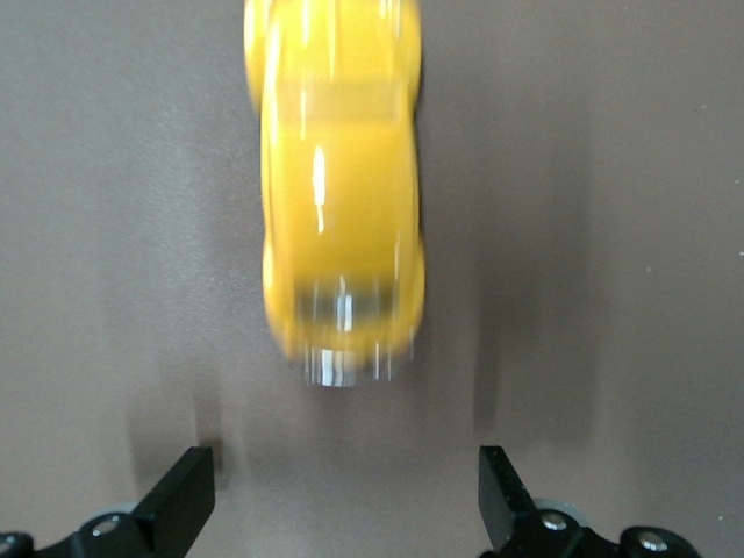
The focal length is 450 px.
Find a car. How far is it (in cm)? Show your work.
Location: (338, 198)
Edges: (261, 194), (420, 191)
Size in pixels = sqrt((420 - 261)^2 + (194 - 191)^2) = 159 px
Actual size: about 4.3 cm
Distance = focal length * actual size / size in pixels = 450 * 4.3 / 159 = 12.2 cm
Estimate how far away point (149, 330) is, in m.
0.140
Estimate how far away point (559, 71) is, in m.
0.143
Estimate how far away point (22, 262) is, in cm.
13.4
